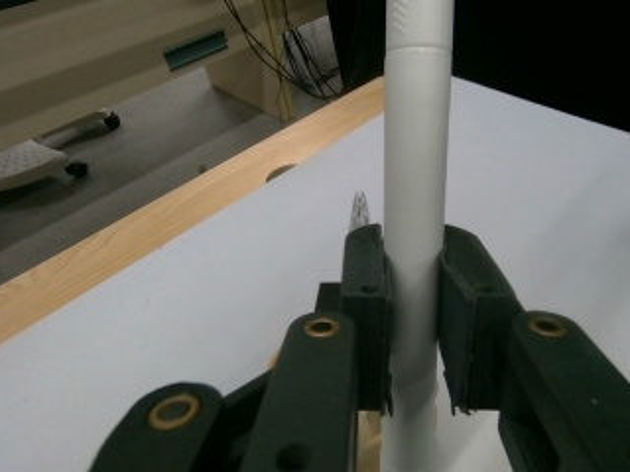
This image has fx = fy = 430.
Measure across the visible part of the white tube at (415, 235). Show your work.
Real span ≈ 1.2 cm
Opposite edges: (383, 235), (441, 236)
Apparent span = sqrt((441 - 383)^2 + (236 - 235)^2) = 58 px
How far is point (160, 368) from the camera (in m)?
0.28
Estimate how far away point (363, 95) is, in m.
0.57
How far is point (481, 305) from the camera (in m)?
0.07
